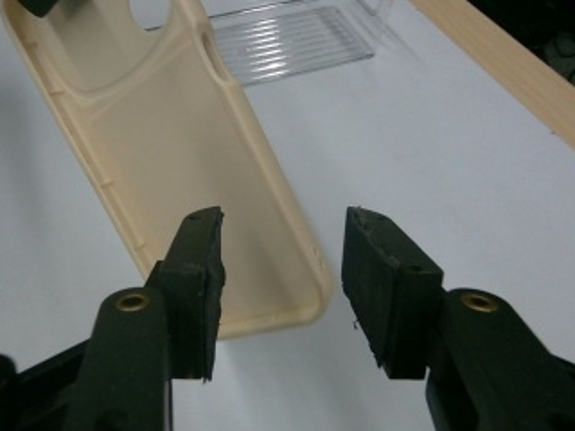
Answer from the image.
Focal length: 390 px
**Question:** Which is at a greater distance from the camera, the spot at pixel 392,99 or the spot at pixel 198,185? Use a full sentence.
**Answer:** In terms of distance to the camera, between the spot at pixel 392,99 and the spot at pixel 198,185 the larger belongs to the spot at pixel 392,99.

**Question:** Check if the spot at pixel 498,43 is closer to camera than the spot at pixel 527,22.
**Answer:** yes

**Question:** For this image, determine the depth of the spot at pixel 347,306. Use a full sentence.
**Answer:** The distance from the camera to the spot at pixel 347,306 is 0.251m.

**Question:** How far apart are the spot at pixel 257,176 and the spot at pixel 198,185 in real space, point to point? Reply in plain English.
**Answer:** Straight-line distance, the spot at pixel 257,176 to the spot at pixel 198,185: 0.029m.

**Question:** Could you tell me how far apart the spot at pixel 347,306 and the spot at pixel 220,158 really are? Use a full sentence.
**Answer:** Going straight from the spot at pixel 347,306 to the spot at pixel 220,158 covers 0.148m.

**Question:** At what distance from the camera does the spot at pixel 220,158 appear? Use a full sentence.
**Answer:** The spot at pixel 220,158 appears at a camera distance of 0.142m.

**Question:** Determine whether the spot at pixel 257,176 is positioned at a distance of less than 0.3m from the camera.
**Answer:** yes

